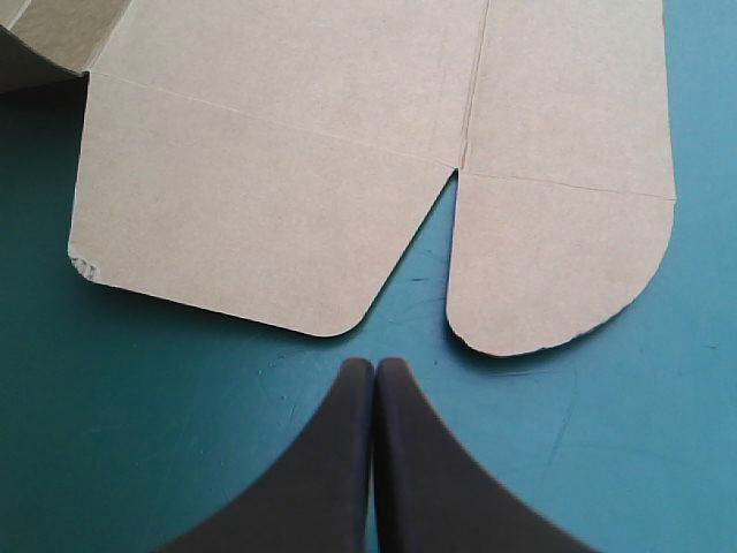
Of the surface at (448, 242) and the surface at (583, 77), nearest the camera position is the surface at (448, 242).
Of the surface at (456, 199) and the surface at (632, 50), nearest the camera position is the surface at (456, 199).
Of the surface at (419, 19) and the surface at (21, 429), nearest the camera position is the surface at (21, 429).
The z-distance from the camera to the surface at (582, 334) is 9.2 inches.
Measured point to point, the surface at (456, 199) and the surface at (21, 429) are 8.0 inches apart.
